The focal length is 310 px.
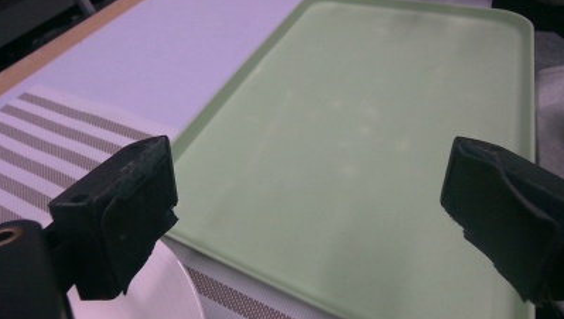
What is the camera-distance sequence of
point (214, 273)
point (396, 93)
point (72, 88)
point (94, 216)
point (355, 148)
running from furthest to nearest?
point (72, 88)
point (396, 93)
point (355, 148)
point (214, 273)
point (94, 216)

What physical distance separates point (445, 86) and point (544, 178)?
255 mm

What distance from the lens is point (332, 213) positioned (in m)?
0.215

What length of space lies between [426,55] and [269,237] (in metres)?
0.256

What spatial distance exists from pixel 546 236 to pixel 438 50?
0.320 meters

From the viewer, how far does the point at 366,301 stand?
176mm

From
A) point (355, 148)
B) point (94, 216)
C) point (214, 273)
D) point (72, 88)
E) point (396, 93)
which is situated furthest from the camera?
point (72, 88)

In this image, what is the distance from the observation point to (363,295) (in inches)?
7.02

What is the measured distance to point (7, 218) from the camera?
0.246 meters

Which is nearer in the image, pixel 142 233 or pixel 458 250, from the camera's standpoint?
pixel 142 233

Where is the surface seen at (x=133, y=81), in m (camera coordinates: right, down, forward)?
(-0.172, -0.091, 0.356)

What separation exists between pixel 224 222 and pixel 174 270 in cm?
5.6

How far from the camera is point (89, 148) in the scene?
288 millimetres

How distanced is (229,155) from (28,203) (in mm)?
170

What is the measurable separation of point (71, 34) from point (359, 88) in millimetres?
456

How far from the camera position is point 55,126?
1.040ft

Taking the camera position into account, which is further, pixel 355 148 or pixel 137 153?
pixel 355 148

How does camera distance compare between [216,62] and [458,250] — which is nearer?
[458,250]

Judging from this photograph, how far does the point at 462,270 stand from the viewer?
181mm

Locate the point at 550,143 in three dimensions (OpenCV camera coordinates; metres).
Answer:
(0.226, -0.014, 0.252)

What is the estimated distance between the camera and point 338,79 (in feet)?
1.020

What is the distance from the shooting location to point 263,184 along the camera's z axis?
238mm

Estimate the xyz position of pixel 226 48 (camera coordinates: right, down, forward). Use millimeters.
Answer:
(-68, -138, 381)
